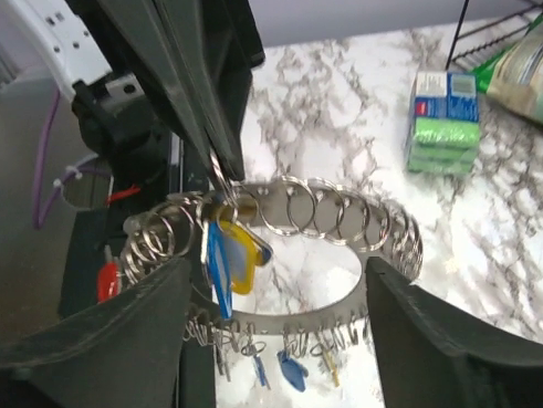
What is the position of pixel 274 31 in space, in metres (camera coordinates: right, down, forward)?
(0.006, -0.293, 0.741)

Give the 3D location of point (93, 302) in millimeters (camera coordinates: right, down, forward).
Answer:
(-186, 103, 462)

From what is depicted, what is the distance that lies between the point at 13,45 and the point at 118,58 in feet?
2.08

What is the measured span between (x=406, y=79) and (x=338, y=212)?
0.54 meters

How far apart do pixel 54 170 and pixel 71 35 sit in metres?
0.22

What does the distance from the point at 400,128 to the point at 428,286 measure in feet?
0.78

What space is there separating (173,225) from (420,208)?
15.36 inches

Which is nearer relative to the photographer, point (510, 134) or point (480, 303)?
point (480, 303)

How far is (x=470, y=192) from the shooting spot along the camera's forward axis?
1.649 ft

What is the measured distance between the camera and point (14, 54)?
72.4cm

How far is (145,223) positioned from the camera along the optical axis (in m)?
0.17

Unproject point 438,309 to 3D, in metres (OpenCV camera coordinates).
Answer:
(0.037, 0.023, 0.093)

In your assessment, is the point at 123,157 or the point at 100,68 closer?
the point at 100,68

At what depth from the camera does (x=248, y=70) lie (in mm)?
215

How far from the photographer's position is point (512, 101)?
1.748 feet

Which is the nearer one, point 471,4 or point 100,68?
point 100,68

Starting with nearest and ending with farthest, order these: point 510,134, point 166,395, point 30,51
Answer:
point 166,395 < point 510,134 < point 30,51

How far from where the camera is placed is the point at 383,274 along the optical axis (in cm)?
12.0

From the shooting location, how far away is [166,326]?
121mm

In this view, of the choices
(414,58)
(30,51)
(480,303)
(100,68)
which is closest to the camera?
(480,303)

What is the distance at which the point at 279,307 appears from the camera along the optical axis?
0.44 metres

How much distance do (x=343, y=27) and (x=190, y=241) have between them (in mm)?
679

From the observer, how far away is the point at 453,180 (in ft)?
1.69
